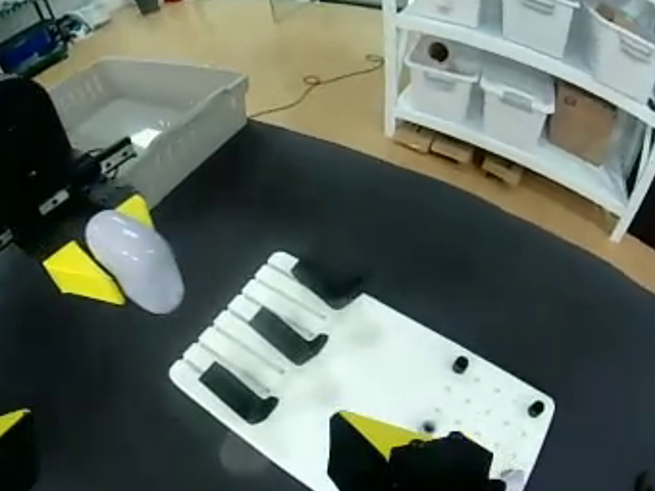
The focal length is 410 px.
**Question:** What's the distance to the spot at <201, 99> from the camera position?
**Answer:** 55.6 cm

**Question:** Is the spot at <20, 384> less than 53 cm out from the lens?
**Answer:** yes

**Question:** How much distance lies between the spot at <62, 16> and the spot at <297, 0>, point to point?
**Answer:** 231.5 cm

